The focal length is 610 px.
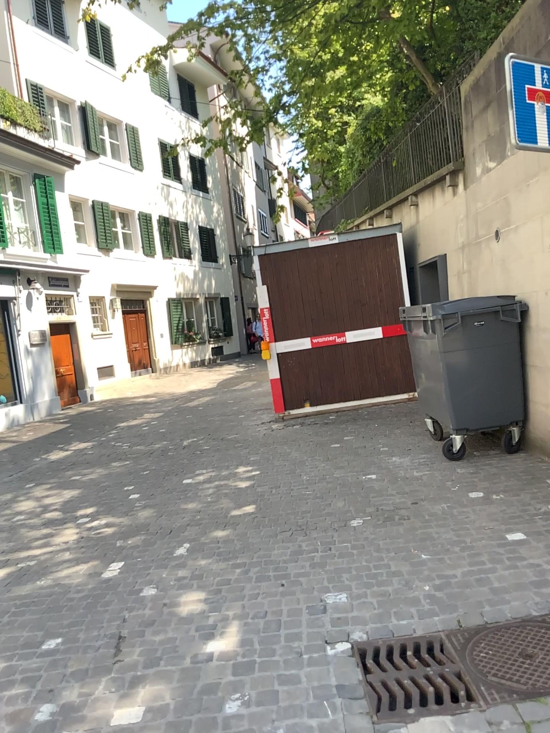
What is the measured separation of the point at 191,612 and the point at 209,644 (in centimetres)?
33

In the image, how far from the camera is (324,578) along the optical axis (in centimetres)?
321

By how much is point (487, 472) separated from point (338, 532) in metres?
1.44

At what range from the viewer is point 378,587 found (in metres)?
3.04

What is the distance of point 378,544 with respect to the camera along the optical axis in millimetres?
3566

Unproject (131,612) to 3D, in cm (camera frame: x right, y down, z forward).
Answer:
(-73, 126, 309)

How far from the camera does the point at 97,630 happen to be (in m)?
2.95

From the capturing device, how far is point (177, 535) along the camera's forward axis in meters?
4.19

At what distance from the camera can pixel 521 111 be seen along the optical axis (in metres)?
3.72

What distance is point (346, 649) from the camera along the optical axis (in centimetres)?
252

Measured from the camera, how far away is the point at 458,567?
3133mm

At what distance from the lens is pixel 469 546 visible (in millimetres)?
3344

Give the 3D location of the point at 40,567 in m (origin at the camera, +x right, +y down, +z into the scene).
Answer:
(-1.52, 1.30, 3.93)

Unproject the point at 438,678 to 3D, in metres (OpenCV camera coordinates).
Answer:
(0.60, 1.17, 2.27)

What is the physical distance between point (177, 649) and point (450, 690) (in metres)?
1.16
